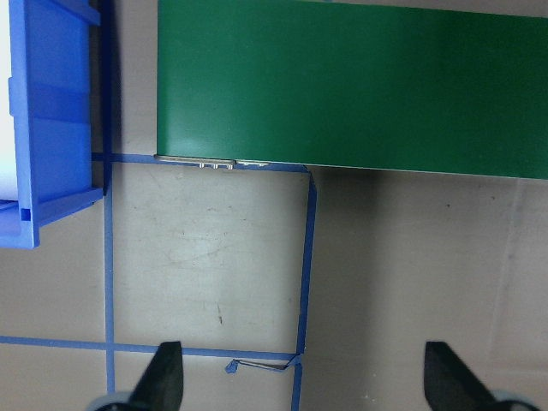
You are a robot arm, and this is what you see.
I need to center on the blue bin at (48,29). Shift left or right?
Left
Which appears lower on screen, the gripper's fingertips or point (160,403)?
Point (160,403)
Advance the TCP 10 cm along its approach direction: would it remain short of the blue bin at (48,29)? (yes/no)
Yes
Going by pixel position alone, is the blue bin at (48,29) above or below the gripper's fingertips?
Above
